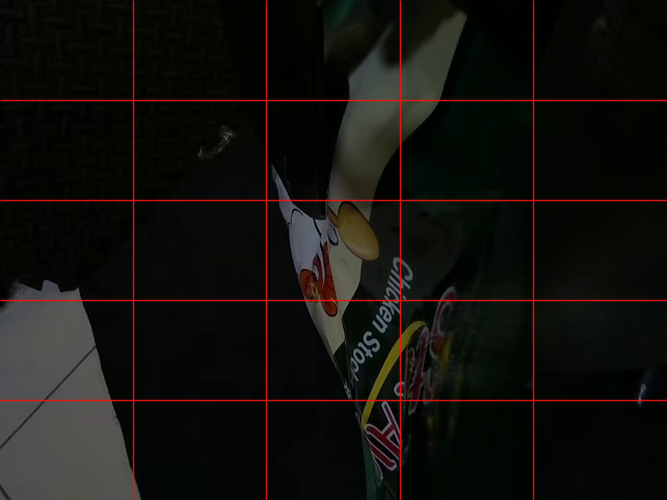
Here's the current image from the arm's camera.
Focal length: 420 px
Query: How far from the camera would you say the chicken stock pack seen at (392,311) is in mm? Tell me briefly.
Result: About 76 mm.
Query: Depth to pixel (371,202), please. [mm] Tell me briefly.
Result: Somewhere near 68 mm.
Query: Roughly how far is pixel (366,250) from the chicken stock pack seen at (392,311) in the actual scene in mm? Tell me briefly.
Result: 13 mm
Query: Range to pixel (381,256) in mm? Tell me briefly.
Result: 73 mm.
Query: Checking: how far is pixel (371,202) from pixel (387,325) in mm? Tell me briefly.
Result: Best guess: 27 mm.
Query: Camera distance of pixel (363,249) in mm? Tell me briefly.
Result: Estimated at 72 mm.
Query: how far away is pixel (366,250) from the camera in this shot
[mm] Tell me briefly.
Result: Maybe 72 mm.
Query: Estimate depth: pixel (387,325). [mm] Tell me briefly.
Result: Depth: 82 mm.
